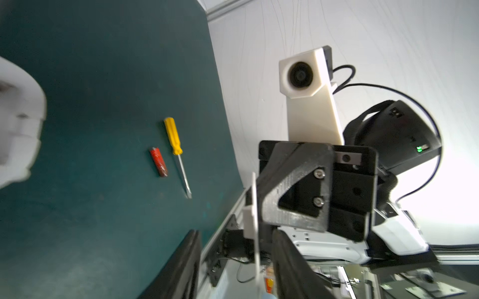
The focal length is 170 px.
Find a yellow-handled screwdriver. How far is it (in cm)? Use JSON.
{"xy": [170, 125], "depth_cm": 31.7}
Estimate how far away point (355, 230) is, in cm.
12.8
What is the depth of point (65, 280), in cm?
15.4
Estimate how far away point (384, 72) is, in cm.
54.2
